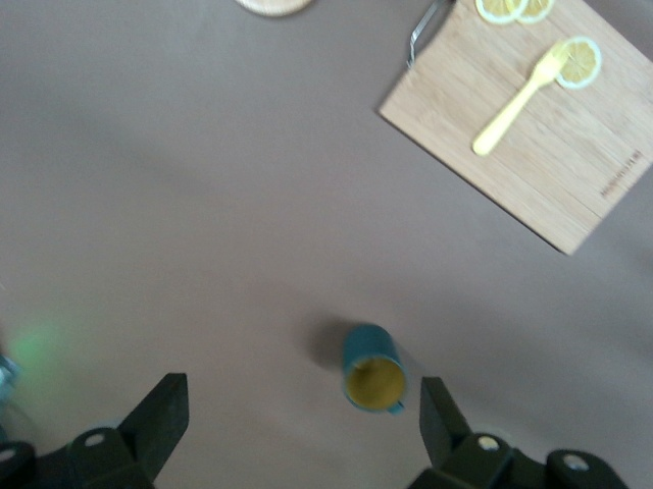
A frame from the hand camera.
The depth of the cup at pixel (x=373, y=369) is 56 cm.
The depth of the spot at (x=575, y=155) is 51 cm.
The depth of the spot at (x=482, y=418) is 63 cm.
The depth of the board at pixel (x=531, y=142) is 50 cm.
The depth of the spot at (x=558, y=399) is 62 cm.
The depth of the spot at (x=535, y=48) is 47 cm.
